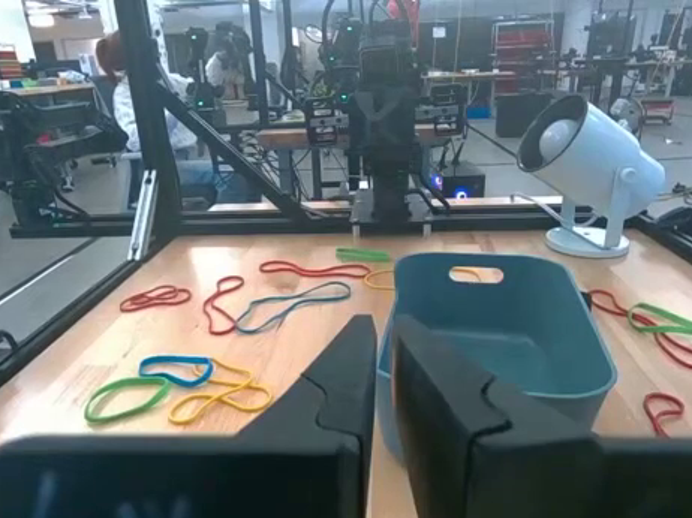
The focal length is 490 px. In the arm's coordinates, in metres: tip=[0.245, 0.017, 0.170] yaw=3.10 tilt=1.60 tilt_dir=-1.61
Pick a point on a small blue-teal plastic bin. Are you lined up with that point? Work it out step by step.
Small blue-teal plastic bin: pixel (517, 324)
Where the gripper would land if lowered vertically: below the picture
Error right in the picture ≈ 0.148 m
Error up in the picture ≈ 0.303 m
Picture right, in the arm's axes = (cos(yaw), sin(yaw)) = (cos(3.10), sin(3.10)) = (-0.999, 0.042)
Picture up, in the arm's axes = (-sin(yaw), cos(yaw)) = (-0.042, -0.999)
Move = error right × picture right + error up × picture up = 0.148 × (-0.999, 0.042) + 0.303 × (-0.042, -0.999) = (-0.161, -0.296) m
Goal = tip + move = (0.245, 0.017) + (-0.161, -0.296) = (0.084, -0.279) m
Distance to move = √((-0.161)² + (-0.296)²) = 0.337 m
Lined up (within 0.02 m)? 0.337 ≥ 0.02, so no
